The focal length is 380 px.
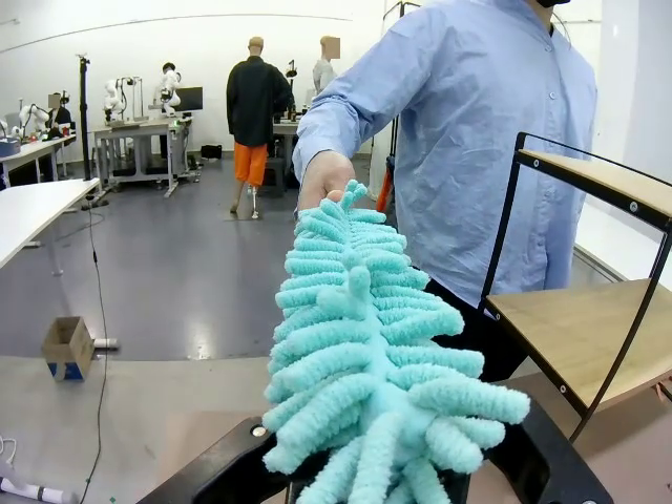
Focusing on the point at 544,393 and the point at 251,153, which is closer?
the point at 544,393

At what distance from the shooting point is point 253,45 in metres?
2.904

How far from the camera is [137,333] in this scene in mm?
1926

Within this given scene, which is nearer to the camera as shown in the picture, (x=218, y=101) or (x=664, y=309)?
(x=664, y=309)

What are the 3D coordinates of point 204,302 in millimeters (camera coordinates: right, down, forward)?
(-827, 281, 2279)

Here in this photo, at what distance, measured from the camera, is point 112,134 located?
3.589m

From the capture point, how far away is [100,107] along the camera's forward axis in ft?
16.293

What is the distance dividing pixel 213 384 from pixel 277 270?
47.43 inches

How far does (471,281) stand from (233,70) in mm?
3055

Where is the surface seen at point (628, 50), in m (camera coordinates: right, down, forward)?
(1.481, -1.050, 1.299)

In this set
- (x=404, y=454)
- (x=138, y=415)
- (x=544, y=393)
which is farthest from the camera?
(x=138, y=415)

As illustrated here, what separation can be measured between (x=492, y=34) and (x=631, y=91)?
155.5 centimetres

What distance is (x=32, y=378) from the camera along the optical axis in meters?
1.426

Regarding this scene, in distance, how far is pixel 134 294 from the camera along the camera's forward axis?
2279 mm

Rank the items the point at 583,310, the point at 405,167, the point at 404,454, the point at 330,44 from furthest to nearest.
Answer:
the point at 330,44
the point at 405,167
the point at 583,310
the point at 404,454

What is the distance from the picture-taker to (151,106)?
176.80 inches

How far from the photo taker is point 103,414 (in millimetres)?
1367

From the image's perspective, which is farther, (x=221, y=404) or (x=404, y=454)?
(x=221, y=404)

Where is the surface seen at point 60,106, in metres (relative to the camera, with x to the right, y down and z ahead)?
(-3.962, -2.176, 4.131)

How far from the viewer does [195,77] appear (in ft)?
16.939

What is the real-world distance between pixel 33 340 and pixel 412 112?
2300 mm

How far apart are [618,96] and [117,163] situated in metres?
5.466

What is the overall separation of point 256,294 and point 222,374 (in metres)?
0.777
